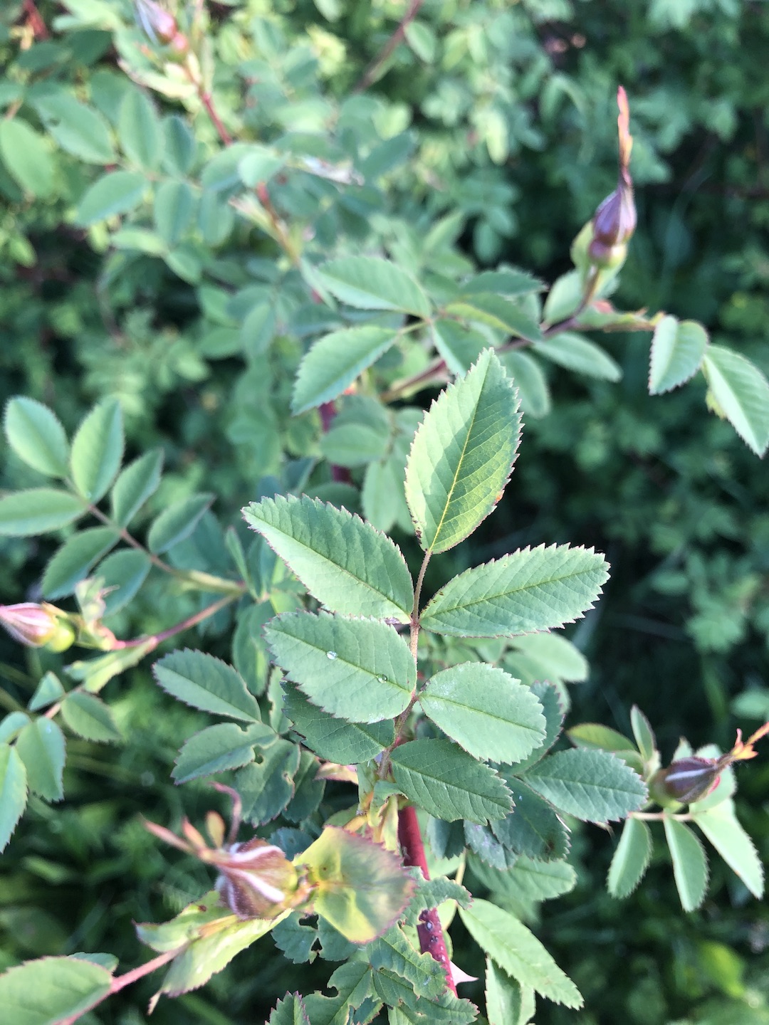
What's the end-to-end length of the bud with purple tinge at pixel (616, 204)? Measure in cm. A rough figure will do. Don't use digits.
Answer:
four centimetres
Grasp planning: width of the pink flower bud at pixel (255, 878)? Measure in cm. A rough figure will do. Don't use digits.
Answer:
one centimetre
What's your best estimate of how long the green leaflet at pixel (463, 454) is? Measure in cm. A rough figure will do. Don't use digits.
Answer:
three centimetres
